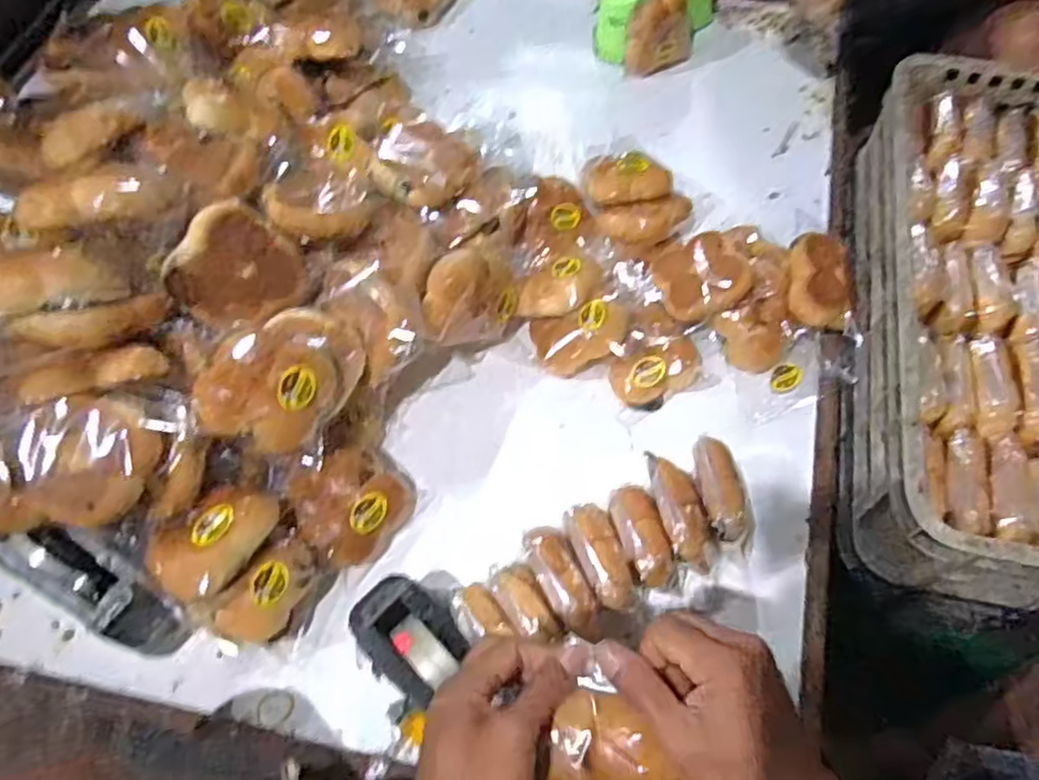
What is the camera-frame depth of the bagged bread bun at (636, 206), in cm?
88.0
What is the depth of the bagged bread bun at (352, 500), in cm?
73.8
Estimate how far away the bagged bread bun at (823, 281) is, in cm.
78.8
